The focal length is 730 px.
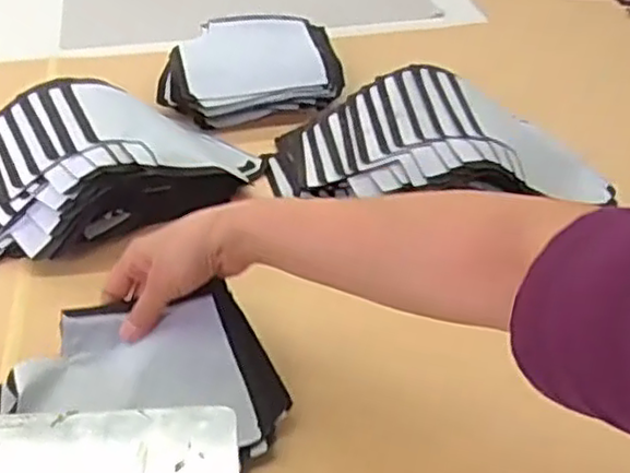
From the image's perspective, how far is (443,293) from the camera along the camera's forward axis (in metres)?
0.45

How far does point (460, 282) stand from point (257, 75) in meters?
0.49

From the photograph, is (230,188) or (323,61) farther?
(323,61)

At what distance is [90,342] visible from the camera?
0.53 metres

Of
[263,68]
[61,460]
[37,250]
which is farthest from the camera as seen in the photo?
[263,68]

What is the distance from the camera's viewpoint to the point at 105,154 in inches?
24.76

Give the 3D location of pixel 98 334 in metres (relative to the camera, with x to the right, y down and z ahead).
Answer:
(-0.160, 0.073, 0.532)

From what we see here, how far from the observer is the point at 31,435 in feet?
1.07

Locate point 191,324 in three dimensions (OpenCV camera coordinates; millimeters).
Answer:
(-91, 65, 533)

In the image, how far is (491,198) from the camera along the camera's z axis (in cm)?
42.8

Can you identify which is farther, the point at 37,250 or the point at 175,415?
the point at 37,250

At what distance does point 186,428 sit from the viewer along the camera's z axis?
332mm

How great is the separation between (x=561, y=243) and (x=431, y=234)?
9.4cm

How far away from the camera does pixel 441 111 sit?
0.69 meters

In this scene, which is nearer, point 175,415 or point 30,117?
point 175,415

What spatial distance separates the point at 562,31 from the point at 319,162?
619 mm

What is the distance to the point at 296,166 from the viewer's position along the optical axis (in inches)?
28.78

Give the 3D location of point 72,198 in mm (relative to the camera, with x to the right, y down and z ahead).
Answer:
(-204, -32, 607)

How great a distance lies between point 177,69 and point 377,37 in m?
0.34

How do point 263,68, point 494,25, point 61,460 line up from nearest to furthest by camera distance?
1. point 61,460
2. point 263,68
3. point 494,25

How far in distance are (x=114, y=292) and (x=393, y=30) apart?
2.150 feet

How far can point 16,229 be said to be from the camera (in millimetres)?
627

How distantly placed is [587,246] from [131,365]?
324 mm
